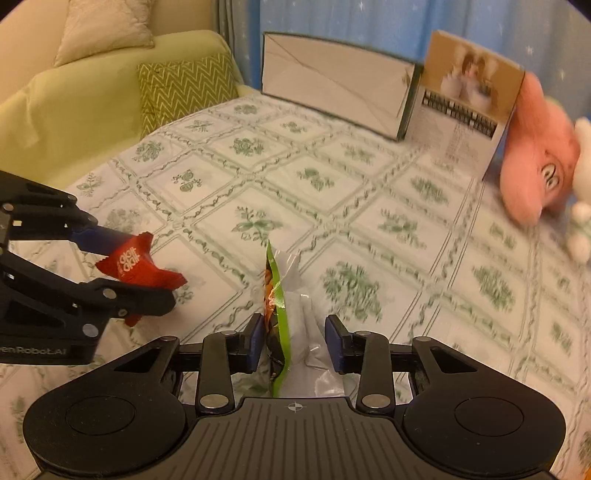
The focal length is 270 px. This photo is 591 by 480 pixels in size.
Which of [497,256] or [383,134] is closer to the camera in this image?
[497,256]

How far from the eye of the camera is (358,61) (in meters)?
0.311

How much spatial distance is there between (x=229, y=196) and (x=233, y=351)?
186mm

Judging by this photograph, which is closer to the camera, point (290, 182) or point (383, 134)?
point (290, 182)

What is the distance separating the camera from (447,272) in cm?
20.5

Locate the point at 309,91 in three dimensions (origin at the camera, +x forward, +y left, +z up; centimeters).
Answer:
(38.8, -2.4, 26.2)

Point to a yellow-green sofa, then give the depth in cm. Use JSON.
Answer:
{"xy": [74, 122], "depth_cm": 72.1}

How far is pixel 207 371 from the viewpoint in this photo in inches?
2.74

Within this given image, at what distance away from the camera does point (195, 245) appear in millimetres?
210

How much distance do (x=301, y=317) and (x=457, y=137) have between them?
1.108ft

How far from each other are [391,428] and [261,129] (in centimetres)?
36.9

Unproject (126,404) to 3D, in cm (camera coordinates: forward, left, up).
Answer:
(4.9, 3.9, -3.5)

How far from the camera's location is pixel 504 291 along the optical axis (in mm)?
193

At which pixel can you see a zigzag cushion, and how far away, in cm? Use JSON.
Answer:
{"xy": [185, 89], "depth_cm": 86.0}

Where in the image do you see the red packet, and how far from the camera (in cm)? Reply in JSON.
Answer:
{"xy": [135, 264], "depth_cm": 14.2}

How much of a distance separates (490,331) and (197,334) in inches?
8.37

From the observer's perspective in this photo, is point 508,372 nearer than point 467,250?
Yes

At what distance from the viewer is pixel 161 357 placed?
0.073m

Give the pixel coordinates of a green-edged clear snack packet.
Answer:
(279, 314)

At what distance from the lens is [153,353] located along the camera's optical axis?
7.8cm

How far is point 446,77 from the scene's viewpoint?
0.265 meters
